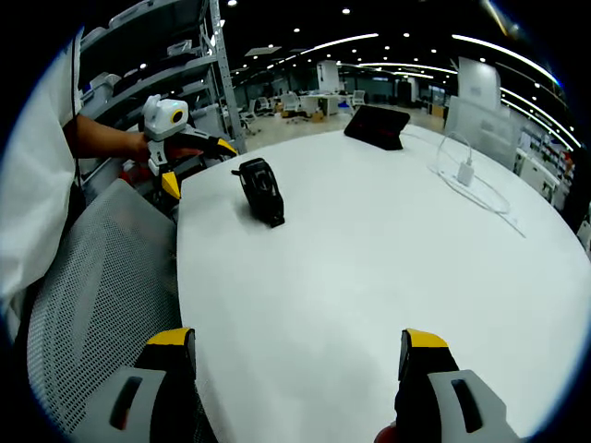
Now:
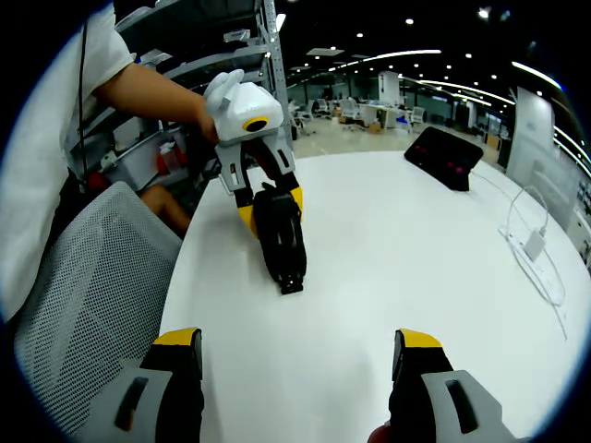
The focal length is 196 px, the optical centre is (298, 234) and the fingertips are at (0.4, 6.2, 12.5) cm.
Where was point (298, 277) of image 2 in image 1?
[281, 214]
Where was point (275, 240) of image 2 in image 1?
[261, 188]
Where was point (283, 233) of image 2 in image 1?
[266, 181]
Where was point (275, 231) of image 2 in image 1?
[261, 184]
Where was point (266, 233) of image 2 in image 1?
[255, 187]
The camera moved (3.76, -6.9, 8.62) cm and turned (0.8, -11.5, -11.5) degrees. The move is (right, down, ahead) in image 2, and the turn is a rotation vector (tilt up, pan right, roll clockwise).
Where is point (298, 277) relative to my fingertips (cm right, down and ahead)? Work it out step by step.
Match in image 1: (281, 214)
Lens distortion: small
Corrected for the turn = (281, 214) rotated by (-0.8, 11.5, 11.5) degrees = (324, 218)
Disparity in y = 218 - 277 = -59 px
Pixels from centre = 218 - 234 = -16 px
Depth = (focal length × move down - pixels from centre × move ahead) / disparity = (196 × (-6.9) - (-16) × 8.62) / (-59) = (-1352.4 - (-137.92)) / (-59) = -1214.48 / (-59) = 20.6 cm
Right of the camera = (x - centre x) × depth / focal length = (298 - 298) × 20.6 / 196 = 0.0 cm
Down from the camera = (y - centre y) × depth / focal length = (277 - 234) × 20.6 / 196 = 4.5 cm
From the fingertips = (right, down, depth) - fingertips = (0.0, 4.5, 20.6) - (0.4, 6.2, 12.5) = (-0.4, -1.7, 8.1) cm
Between the fingers? no
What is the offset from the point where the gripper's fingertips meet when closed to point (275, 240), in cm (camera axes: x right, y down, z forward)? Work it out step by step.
Match in image 1: (261, 188)
Lens distortion: small
Corrected for the turn = (261, 188) rotated by (-0.8, 11.5, 11.5) degrees = (310, 189)
Disparity in y = 189 - 240 = -51 px
Pixels from centre = 189 - 234 = -45 px
Depth = (focal length × move down - pixels from centre × move ahead) / disparity = (196 × (-6.9) - (-45) × 8.62) / (-51) = (-1352.4 - (-387.9)) / (-51) = -964.5 / (-51) = 18.9 cm
Right of the camera = (x - centre x) × depth / focal length = (275 - 298) × 18.9 / 196 = -2.2 cm
Down from the camera = (y - centre y) × depth / focal length = (240 - 234) × 18.9 / 196 = 0.6 cm
From the fingertips = (right, down, depth) - fingertips = (-2.2, 0.6, 18.9) - (0.4, 6.2, 12.5) = (-2.6, -5.6, 6.4) cm
Between the fingers? no
